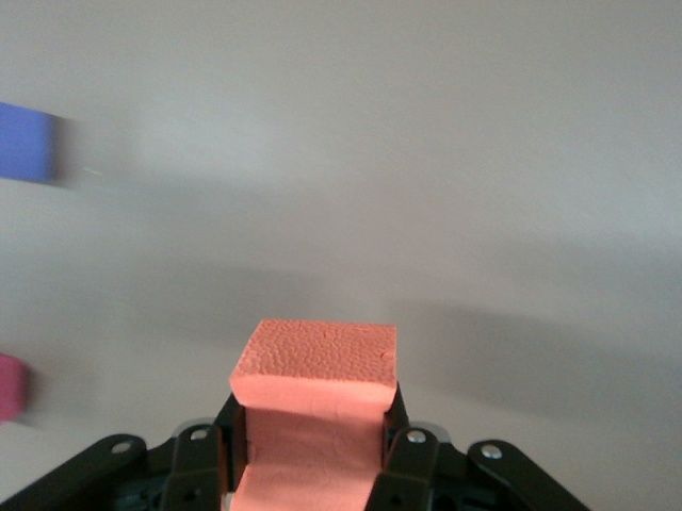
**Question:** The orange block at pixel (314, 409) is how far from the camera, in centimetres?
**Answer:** 13.5 cm

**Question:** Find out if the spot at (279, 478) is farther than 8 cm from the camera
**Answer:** Yes

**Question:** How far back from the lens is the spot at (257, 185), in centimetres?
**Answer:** 32.8 cm

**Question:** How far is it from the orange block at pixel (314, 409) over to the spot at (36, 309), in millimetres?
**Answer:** 379 mm

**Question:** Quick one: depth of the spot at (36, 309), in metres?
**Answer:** 0.388 m

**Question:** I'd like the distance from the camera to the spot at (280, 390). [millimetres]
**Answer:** 134 mm

